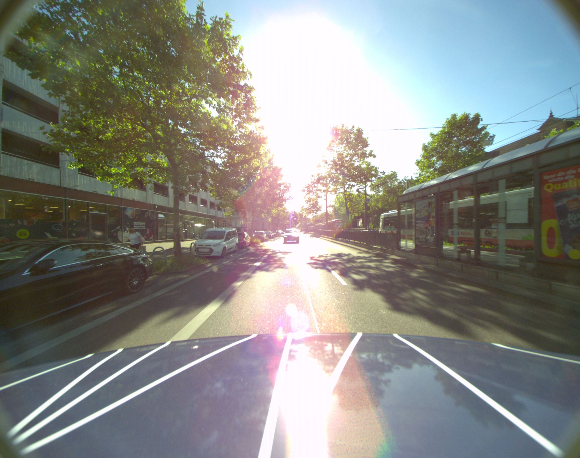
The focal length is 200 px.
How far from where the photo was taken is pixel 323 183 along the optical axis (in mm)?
21247

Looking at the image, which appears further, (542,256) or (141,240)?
(141,240)

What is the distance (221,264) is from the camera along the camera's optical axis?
10.6 metres

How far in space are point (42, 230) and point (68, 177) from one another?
17.5 feet

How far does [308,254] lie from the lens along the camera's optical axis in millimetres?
13520

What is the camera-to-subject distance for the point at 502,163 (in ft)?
17.1

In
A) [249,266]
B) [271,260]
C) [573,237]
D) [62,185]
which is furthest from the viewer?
[62,185]

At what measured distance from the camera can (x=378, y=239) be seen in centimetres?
1194

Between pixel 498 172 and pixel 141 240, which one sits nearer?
pixel 498 172

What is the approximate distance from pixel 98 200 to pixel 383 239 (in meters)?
19.3

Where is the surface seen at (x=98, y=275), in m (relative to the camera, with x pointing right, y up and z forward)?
(-4.01, -0.91, 4.23)

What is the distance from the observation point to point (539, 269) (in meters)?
4.11

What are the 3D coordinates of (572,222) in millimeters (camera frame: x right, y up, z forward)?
(5005, 163, 3616)

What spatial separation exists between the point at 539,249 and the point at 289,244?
19.4 m

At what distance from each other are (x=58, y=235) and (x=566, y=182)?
67.1ft

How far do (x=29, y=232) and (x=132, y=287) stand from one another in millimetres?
11187

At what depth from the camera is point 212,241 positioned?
12.1 m

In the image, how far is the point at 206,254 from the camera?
37.5ft

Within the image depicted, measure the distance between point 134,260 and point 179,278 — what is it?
2.26 meters

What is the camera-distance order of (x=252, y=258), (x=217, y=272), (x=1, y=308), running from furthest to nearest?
(x=252, y=258) → (x=217, y=272) → (x=1, y=308)

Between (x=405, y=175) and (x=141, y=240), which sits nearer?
(x=141, y=240)

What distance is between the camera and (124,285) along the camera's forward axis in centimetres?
494

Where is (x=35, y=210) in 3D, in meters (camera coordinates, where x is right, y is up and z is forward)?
(-22.14, 1.82, 17.64)
